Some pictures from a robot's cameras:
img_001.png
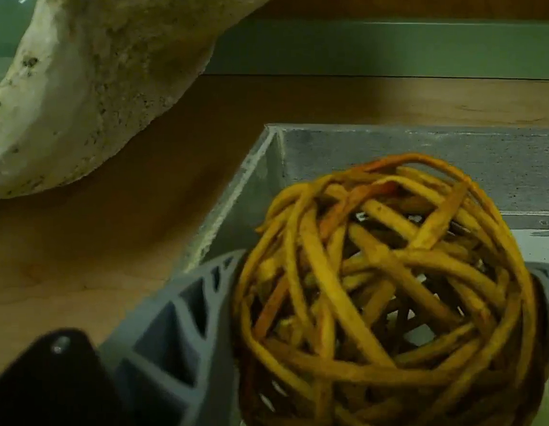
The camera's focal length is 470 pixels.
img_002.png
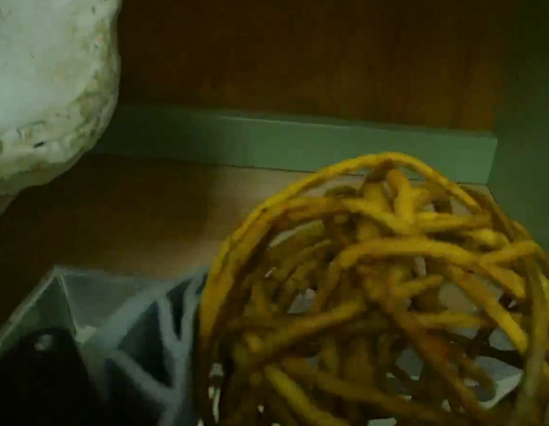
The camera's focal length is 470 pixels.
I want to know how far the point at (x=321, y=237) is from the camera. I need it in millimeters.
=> It's roughly 96 millimeters from the lens.
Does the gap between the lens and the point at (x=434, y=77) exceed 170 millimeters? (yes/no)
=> yes
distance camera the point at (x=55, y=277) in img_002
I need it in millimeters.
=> The camera is 268 millimeters from the point at (x=55, y=277) in img_002.
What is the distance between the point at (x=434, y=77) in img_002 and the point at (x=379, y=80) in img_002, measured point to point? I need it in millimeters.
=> That's roughly 52 millimeters.
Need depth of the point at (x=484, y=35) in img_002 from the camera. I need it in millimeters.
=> Approximately 378 millimeters.
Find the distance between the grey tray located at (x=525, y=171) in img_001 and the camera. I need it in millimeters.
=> Maybe 202 millimeters.
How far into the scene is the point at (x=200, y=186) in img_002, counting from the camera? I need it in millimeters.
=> I'd say 438 millimeters.
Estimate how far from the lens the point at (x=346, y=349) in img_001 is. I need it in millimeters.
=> I'd say 92 millimeters.
